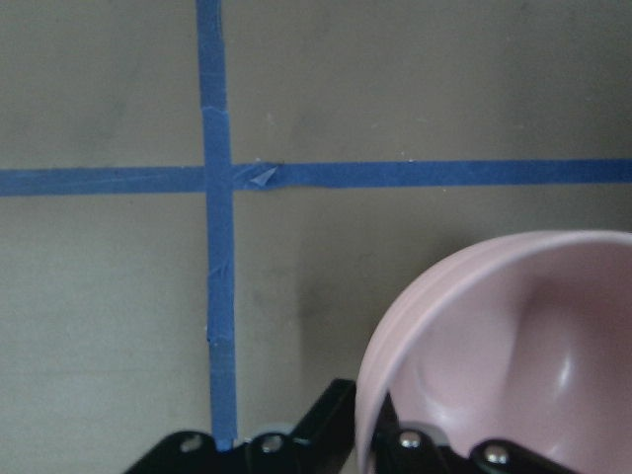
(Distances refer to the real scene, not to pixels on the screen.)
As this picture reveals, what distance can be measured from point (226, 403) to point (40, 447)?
0.071 metres

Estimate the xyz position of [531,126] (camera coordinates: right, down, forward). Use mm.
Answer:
(85, -44, 181)

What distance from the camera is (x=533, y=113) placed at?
0.181 meters

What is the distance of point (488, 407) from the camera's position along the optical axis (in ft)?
0.583

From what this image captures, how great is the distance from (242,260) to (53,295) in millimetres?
71

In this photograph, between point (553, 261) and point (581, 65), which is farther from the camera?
point (581, 65)

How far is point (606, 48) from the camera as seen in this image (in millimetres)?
182

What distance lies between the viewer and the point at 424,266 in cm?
18.0

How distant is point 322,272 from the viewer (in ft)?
0.581

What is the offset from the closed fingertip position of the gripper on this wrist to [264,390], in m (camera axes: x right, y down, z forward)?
(-0.033, 0.001, 0.017)

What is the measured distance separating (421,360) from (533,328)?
44 millimetres

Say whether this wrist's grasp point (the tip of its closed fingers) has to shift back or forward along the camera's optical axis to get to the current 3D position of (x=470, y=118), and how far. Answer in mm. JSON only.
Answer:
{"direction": "forward", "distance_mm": 19}

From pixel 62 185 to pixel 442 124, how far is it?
14.5 cm

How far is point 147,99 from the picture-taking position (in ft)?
0.556

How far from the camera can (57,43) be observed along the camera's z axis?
0.545ft

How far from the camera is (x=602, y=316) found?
161mm

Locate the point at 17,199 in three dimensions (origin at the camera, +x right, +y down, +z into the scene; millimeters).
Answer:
(-110, -14, 167)

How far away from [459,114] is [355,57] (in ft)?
0.150

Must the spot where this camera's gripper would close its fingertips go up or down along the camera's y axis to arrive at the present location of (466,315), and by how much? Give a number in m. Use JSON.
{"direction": "up", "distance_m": 0.028}

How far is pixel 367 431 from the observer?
5.18 inches

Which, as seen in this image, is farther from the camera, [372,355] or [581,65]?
[581,65]

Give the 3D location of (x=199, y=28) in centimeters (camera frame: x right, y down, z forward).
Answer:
(-4.3, -7.8, 17.0)

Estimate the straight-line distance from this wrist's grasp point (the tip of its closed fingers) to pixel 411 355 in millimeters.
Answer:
31

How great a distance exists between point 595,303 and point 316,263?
3.95 inches
